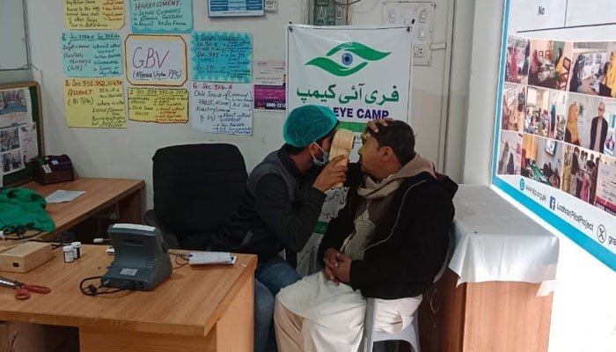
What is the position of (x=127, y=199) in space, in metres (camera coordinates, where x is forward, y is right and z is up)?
(3.35, -1.06, -0.14)

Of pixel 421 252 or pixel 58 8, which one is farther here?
pixel 58 8

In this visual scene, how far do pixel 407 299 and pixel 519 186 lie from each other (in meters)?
0.84

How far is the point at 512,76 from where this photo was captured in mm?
2688

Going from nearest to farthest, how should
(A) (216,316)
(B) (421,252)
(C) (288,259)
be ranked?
1. (A) (216,316)
2. (B) (421,252)
3. (C) (288,259)

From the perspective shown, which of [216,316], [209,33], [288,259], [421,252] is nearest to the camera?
[216,316]

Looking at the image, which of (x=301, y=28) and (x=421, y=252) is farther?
(x=301, y=28)

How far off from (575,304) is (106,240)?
190 centimetres

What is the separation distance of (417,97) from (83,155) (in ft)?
6.58

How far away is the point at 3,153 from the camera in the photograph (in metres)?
3.03

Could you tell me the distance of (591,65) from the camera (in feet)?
6.34

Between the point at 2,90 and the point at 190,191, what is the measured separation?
1.17 meters

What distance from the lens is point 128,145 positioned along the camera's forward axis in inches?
133

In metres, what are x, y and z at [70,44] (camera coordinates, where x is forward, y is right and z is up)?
(3.32, -1.38, 0.76)

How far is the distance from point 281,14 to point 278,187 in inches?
49.9

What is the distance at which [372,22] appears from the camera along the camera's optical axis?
3.04 metres

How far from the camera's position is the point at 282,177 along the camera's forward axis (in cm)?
224

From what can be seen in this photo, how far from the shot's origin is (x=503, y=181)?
9.17 feet

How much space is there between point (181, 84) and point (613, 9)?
222cm

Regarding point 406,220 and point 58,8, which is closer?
point 406,220

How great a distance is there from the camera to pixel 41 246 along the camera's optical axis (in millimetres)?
1920

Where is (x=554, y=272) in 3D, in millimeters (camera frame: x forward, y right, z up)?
(2029, 877, -342)

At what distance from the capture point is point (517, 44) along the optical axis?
2.61m
